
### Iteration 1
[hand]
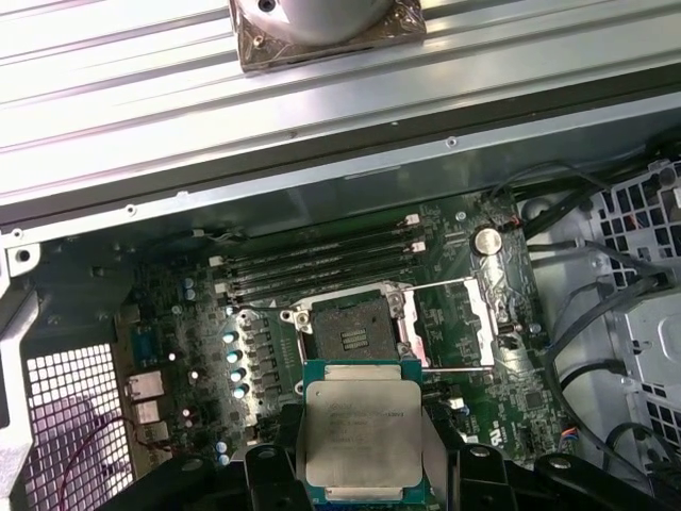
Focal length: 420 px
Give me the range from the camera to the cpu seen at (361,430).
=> 15.6 centimetres.
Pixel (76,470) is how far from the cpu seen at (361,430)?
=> 17.6 centimetres.
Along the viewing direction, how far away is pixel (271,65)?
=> 35.4 centimetres.
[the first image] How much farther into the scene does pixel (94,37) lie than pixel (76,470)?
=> 13.1 centimetres.

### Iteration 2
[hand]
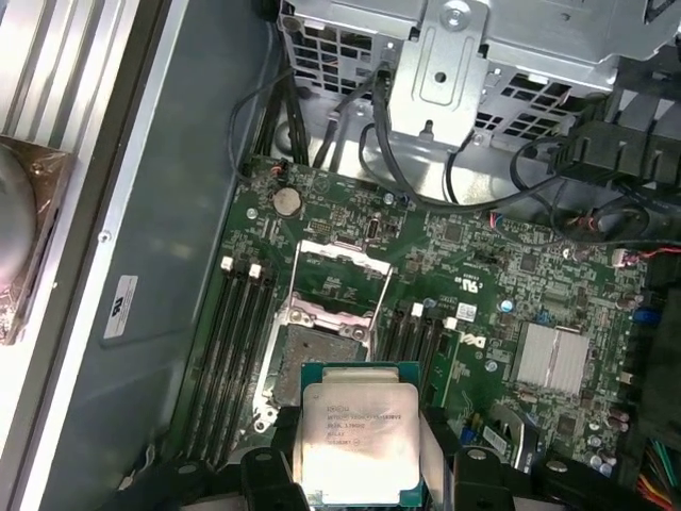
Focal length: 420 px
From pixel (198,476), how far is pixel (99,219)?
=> 10.7 centimetres.
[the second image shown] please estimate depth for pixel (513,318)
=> 30.2 centimetres.
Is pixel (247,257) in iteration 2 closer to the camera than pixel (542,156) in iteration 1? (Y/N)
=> N.

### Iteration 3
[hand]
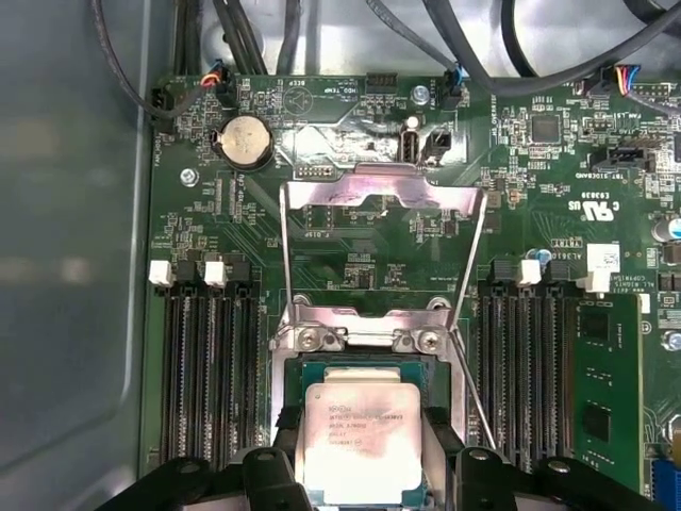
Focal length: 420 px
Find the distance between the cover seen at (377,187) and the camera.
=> 17.0 centimetres.
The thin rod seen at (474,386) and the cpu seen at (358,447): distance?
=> 5.1 centimetres.
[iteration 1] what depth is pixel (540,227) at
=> 33.1 centimetres.
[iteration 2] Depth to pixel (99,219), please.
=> 16.1 centimetres.
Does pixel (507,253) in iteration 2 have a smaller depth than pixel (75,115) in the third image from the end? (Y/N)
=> Y.
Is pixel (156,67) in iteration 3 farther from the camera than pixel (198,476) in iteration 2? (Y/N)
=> Y.
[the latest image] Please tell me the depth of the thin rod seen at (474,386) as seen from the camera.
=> 16.5 centimetres.
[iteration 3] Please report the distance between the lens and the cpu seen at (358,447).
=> 15.5 centimetres.
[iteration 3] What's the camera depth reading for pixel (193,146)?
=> 17.4 centimetres.
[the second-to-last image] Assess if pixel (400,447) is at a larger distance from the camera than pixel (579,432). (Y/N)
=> N.
